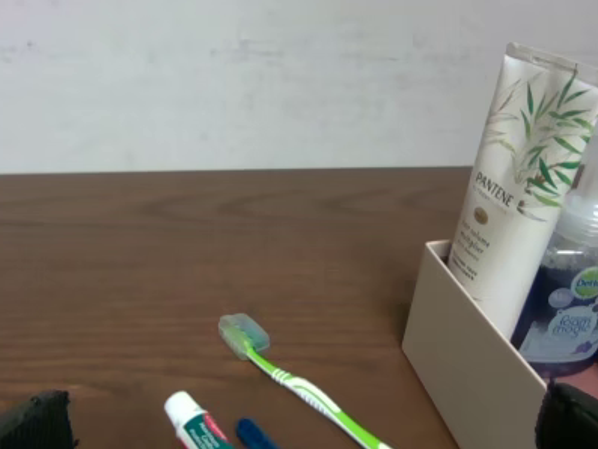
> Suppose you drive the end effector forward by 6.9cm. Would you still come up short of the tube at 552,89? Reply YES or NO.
YES
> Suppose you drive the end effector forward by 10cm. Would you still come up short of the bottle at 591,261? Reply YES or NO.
YES
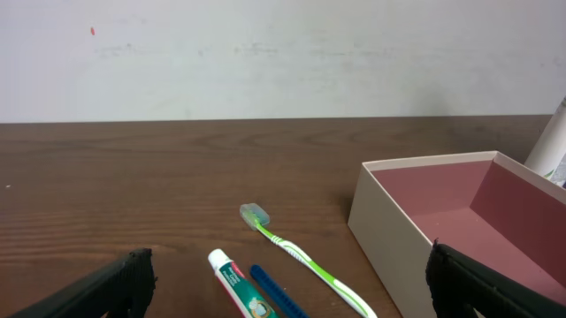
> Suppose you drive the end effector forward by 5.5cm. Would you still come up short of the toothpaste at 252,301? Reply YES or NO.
YES
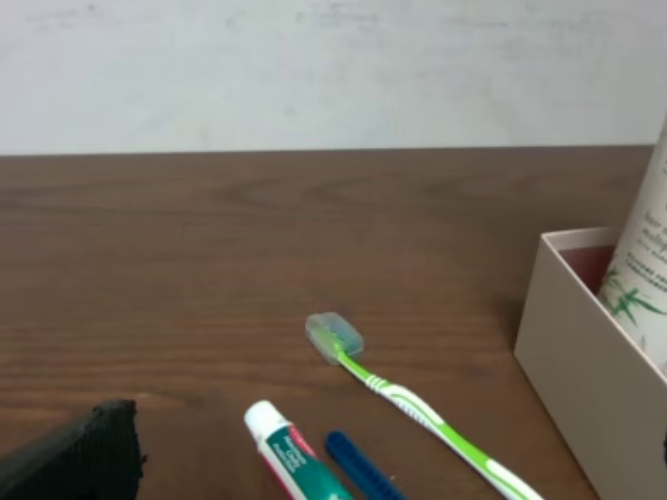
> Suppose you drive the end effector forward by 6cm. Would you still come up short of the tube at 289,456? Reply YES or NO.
YES
